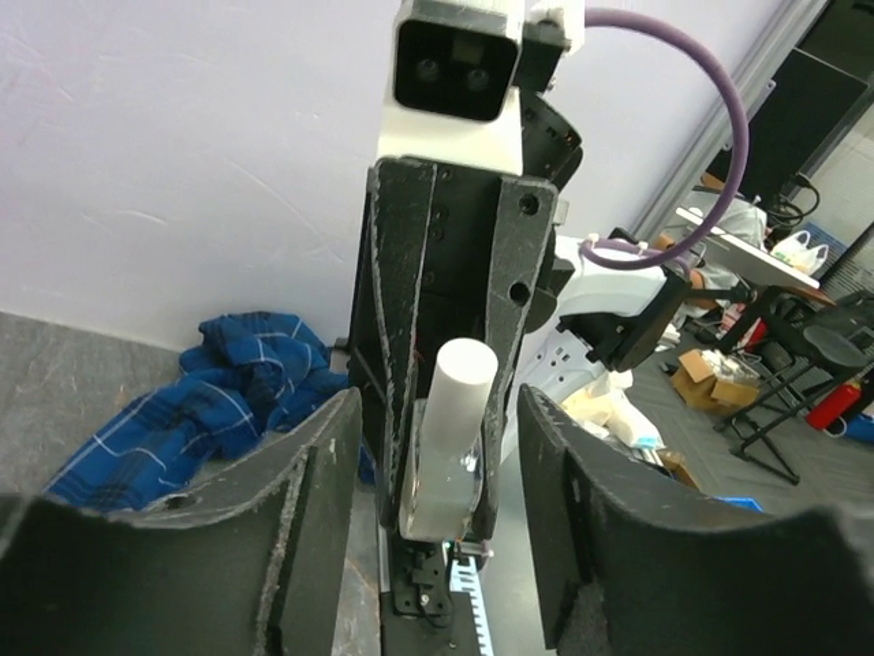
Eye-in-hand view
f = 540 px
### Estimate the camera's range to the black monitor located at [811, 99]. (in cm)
78.5

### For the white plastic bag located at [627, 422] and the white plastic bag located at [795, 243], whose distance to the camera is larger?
white plastic bag located at [795, 243]

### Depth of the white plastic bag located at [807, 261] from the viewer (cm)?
277.5

